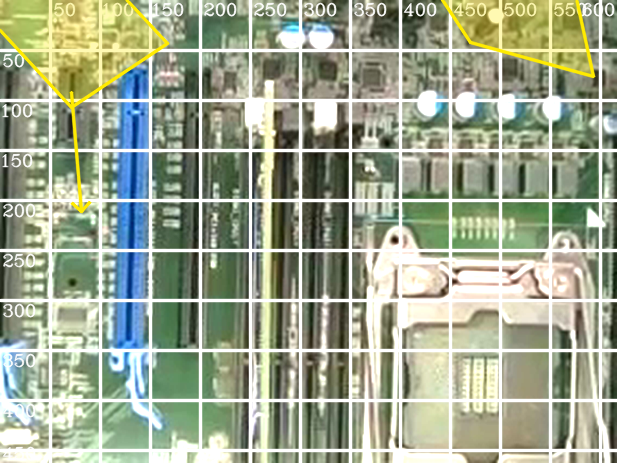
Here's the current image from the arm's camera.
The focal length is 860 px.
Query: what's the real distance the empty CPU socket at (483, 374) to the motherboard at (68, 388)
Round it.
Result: ~14 centimeters.
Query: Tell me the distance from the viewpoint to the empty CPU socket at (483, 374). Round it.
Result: ~29 centimeters.
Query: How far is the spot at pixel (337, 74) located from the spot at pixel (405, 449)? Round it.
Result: ~12 centimeters.
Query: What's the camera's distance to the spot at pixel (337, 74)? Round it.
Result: ~29 centimeters.
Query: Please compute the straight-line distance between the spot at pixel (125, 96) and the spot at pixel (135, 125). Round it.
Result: ~1 centimeter.
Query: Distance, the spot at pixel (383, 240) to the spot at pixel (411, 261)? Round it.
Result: ~1 centimeter.
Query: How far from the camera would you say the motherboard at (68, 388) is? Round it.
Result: ~28 centimeters.
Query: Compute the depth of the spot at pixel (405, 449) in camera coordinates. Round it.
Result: ~29 centimeters.
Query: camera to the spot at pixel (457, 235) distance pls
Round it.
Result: ~29 centimeters.
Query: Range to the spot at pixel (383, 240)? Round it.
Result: ~29 centimeters.
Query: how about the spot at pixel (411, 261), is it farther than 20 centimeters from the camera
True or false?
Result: True.
